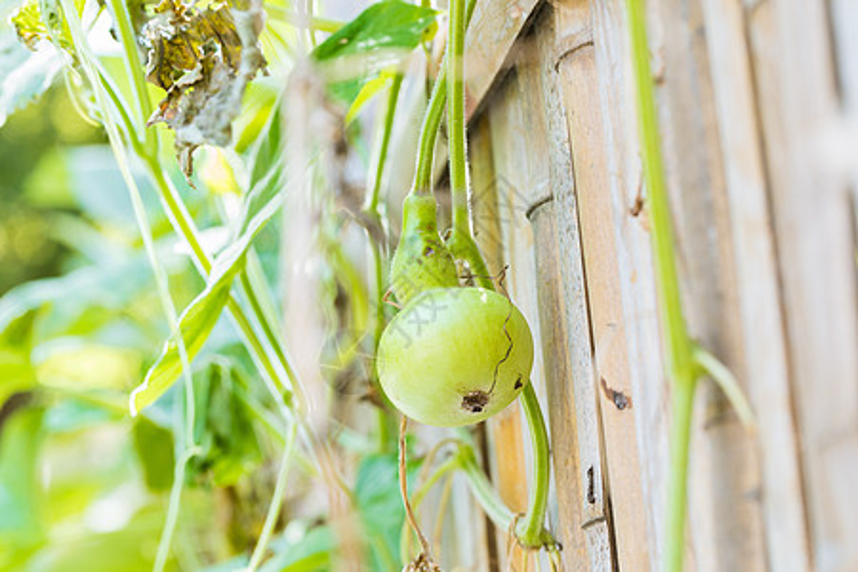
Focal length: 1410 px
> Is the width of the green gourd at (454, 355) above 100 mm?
Nope.
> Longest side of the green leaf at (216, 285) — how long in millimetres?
213
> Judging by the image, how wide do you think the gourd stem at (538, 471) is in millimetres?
9
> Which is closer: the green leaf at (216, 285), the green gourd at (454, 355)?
green gourd
